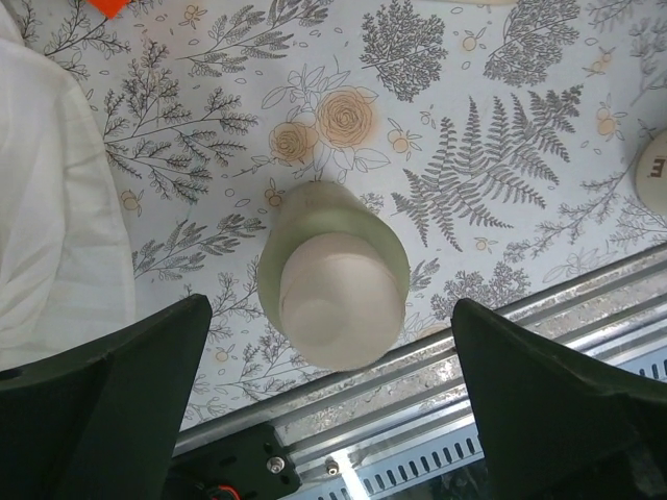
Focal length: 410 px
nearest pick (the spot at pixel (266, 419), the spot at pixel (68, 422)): spot at pixel (68, 422)
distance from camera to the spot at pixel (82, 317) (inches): 11.7
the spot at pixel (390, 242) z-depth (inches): 6.9
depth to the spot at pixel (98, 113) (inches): 10.4
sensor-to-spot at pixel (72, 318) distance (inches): 11.6
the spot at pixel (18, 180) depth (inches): 9.7
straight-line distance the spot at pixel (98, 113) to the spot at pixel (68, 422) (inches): 9.9
